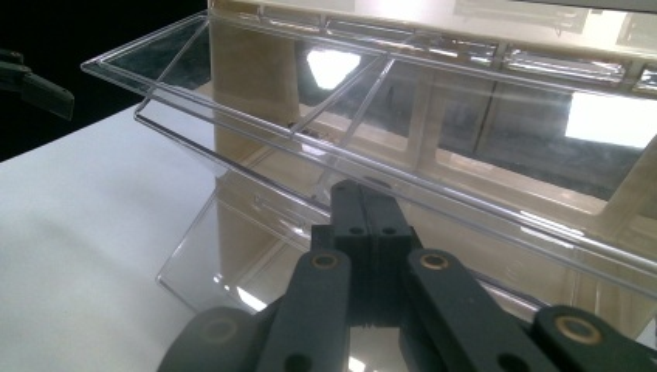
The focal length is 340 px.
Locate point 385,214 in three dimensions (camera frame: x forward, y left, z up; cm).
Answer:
(9.2, -1.6, -0.8)

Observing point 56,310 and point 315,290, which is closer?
point 315,290

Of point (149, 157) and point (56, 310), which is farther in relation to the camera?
point (149, 157)

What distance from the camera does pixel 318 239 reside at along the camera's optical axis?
89 millimetres

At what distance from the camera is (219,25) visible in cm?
21.5

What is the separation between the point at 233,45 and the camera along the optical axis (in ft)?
0.732

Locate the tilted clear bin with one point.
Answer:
(326, 155)

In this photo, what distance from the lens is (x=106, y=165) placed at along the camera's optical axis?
0.500 metres

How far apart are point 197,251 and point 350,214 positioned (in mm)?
323

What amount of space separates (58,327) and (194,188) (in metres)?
0.205

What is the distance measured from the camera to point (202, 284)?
0.338 meters

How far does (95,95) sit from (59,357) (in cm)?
110.8

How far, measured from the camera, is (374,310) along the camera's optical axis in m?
0.084

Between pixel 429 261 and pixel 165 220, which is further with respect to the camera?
pixel 165 220

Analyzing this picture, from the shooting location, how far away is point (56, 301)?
0.328 meters

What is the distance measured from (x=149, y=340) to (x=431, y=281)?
12.41 inches

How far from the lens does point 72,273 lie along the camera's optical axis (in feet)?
1.156

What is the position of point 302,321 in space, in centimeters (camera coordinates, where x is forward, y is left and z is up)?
(5.4, 0.4, -2.2)
